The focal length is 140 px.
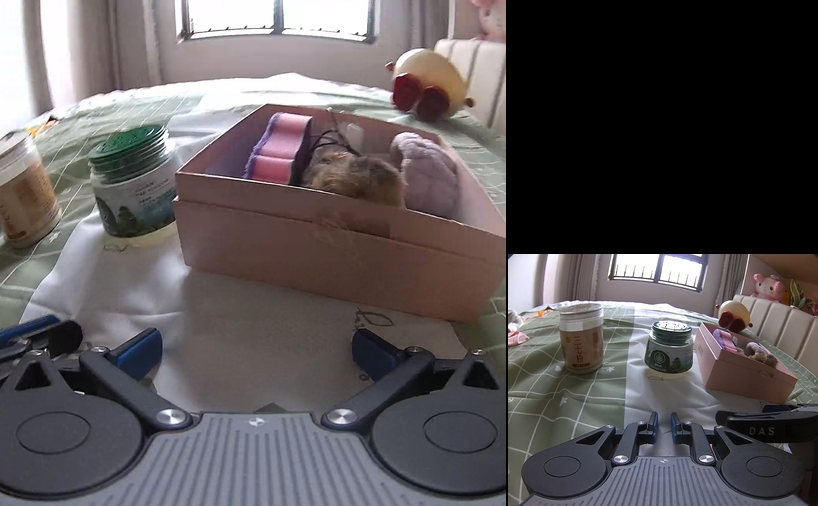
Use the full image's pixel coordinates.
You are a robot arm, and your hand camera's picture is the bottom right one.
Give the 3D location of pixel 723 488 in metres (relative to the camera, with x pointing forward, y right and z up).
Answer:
(0.040, 0.022, -0.040)

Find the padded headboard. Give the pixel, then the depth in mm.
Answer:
(779,319), 627 mm

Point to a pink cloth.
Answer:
(516, 339)

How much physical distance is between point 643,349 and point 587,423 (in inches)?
7.93

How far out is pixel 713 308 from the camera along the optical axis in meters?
1.926

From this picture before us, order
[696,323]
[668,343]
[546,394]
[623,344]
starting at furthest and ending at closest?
[696,323] → [623,344] → [668,343] → [546,394]

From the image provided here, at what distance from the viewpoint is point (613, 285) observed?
1645 millimetres

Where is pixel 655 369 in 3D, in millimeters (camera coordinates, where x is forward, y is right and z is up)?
(226, -12, 20)

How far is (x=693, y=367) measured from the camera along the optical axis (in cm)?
27.3

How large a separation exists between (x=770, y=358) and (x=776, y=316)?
809 millimetres

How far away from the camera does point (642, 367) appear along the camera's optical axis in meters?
0.238

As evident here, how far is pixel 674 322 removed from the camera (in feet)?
0.771

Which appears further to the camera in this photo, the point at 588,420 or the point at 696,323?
the point at 696,323

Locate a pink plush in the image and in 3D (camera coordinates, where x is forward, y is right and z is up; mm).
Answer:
(767, 287), at (869, 979, 887)

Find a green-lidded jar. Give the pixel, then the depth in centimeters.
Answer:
(670,349), 20.6 centimeters

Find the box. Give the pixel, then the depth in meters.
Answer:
[740,374], 0.201 meters

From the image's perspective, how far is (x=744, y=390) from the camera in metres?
0.217

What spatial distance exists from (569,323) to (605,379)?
97 mm

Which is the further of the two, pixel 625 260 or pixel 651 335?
pixel 625 260

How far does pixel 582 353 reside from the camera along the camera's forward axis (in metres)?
0.184

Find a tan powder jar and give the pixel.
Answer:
(581, 337)

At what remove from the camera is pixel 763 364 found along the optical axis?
18.8 cm

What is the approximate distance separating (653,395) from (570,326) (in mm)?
149
